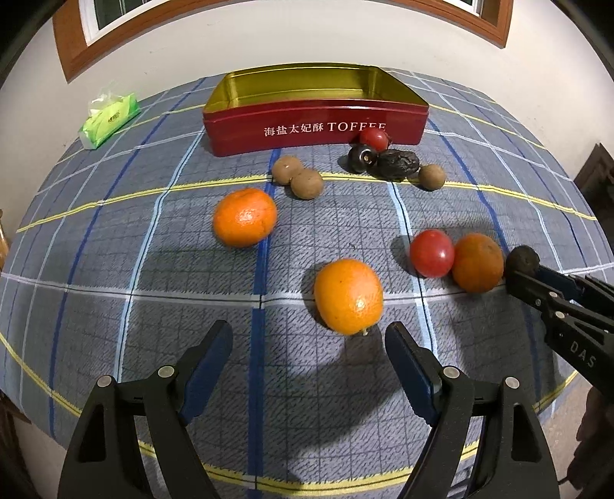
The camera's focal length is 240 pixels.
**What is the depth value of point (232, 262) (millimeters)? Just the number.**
153

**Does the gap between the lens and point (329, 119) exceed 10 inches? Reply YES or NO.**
NO

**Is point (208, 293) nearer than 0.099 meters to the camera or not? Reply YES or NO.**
NO

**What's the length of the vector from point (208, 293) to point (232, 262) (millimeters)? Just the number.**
26

